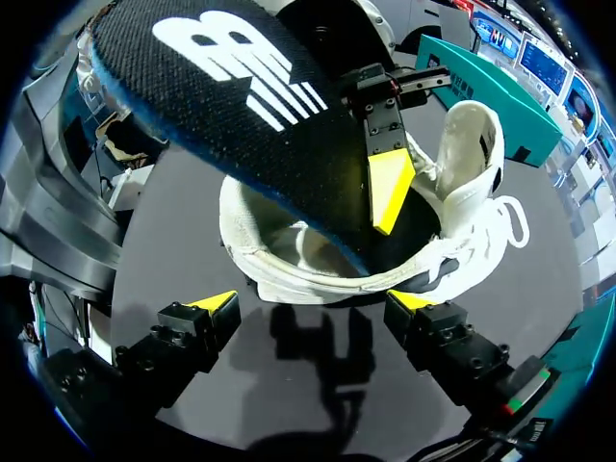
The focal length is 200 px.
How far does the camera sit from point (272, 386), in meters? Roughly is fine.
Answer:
Looks like 0.15 meters.
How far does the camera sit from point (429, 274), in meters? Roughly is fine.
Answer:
Looks like 0.12 meters.
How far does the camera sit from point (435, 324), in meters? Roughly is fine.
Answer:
Looks like 0.06 meters.
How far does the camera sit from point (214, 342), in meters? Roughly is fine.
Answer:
Looks like 0.07 meters.
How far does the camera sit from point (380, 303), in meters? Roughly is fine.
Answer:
Looks like 0.18 meters.
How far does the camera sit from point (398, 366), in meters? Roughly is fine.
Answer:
Looks like 0.15 meters.
